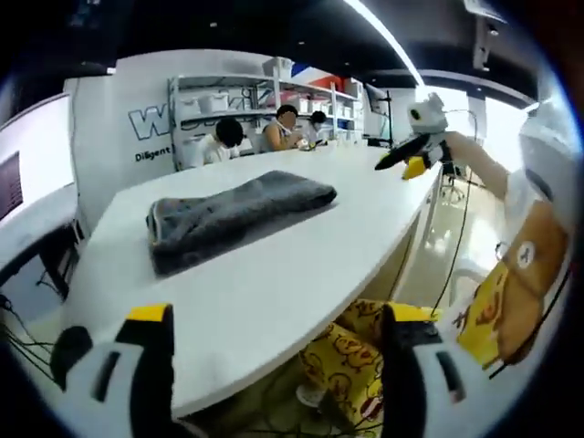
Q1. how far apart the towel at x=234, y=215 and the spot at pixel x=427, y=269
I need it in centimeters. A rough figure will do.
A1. about 169 centimeters

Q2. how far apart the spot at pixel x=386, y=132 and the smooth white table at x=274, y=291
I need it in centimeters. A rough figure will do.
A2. about 276 centimeters

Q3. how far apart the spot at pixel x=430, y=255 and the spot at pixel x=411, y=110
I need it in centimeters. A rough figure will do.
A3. about 173 centimeters

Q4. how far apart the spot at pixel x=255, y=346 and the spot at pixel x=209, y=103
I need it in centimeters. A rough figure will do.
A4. about 287 centimeters

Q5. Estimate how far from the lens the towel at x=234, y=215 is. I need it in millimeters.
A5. about 284 millimeters

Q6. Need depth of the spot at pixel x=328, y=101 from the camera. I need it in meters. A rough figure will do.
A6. about 4.07 meters

